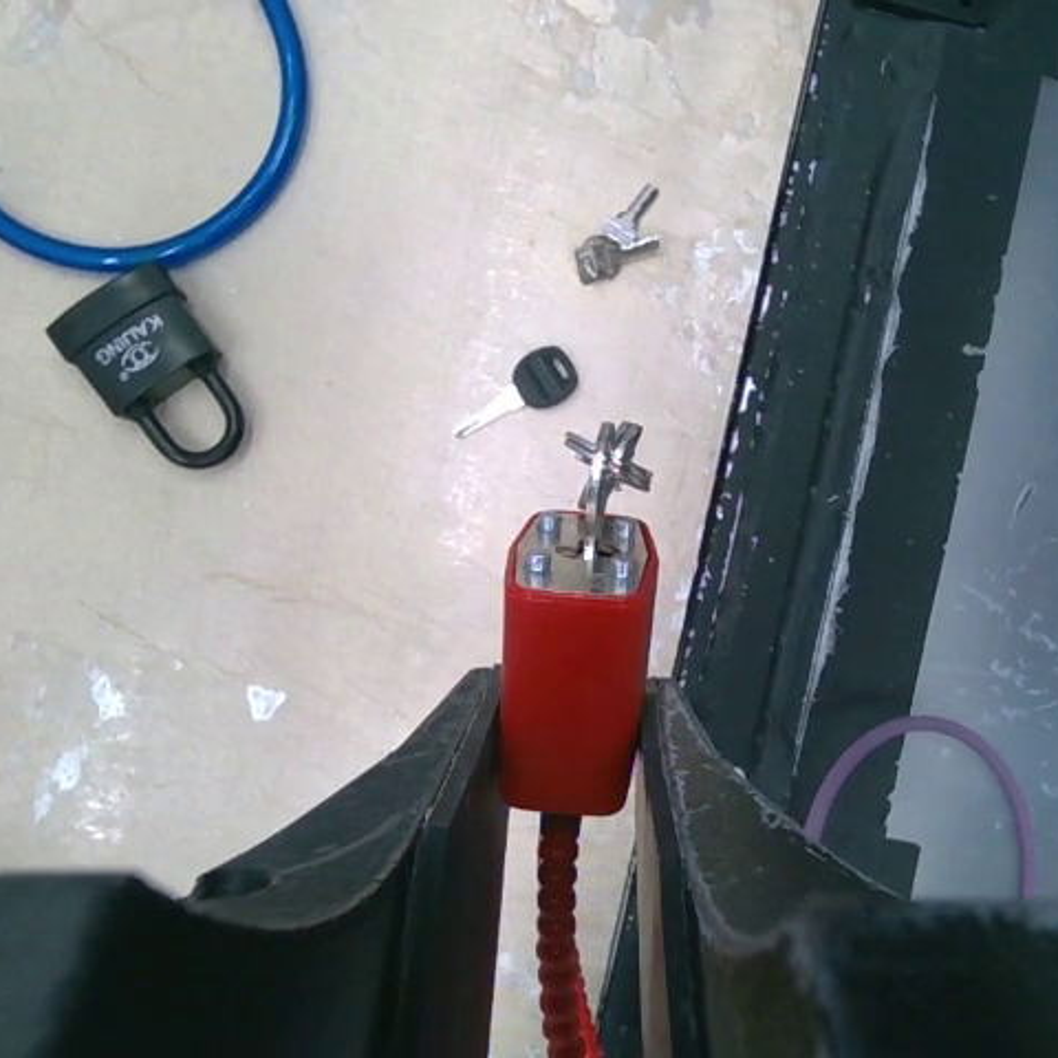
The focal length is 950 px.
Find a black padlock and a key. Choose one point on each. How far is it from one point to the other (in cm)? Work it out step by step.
Black padlock: at (133, 340), depth ≈ 40.7 cm
Key: at (543, 386), depth ≈ 44.2 cm
Gap in the image plane ≈ 17.5 cm
Depth gap = 44.2 − 40.7 = 3.5 cm
Distance = √(gap in the image plane² + depth gap²) = √(17.5² + 3.5²) = 17.8 cm
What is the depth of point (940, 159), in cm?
46.0
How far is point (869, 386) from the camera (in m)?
0.452
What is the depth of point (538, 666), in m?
0.112
